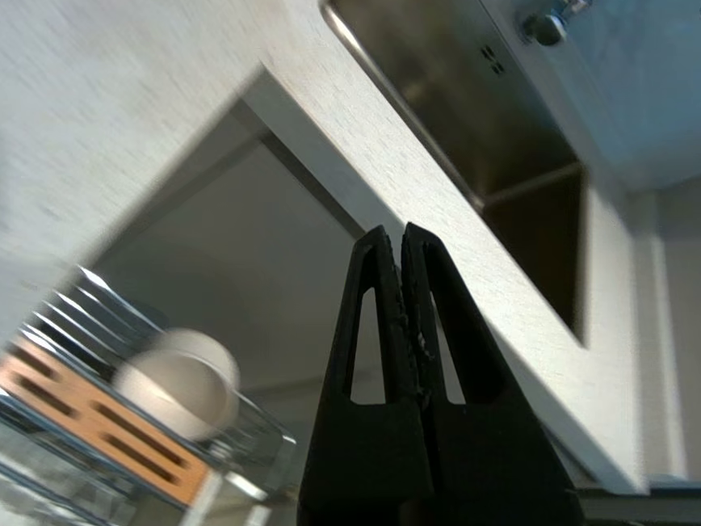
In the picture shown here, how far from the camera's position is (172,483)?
0.53 metres

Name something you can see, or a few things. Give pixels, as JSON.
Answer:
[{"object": "bowl", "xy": [179, 385]}]

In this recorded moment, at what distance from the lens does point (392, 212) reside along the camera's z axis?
1.579ft

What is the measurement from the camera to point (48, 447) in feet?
1.62

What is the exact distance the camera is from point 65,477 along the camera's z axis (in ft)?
1.68
